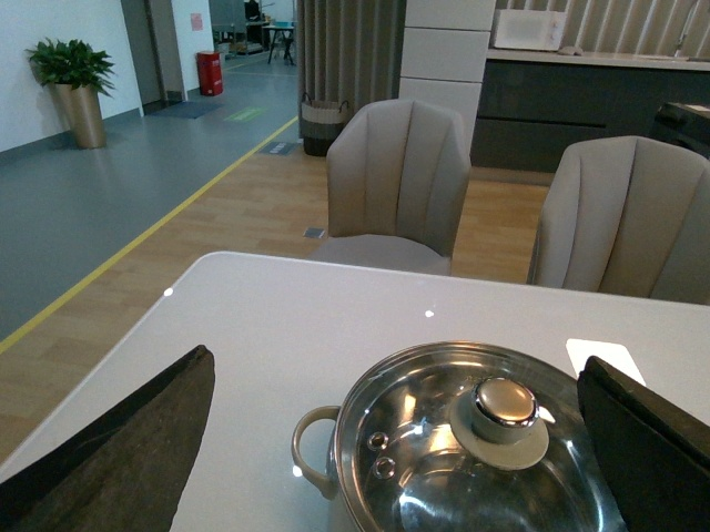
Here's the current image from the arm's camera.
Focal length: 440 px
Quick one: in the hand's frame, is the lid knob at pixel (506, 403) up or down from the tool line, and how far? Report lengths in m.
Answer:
0.16 down
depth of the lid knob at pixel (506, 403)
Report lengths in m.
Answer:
0.30
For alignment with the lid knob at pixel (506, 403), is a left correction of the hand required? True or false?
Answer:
False
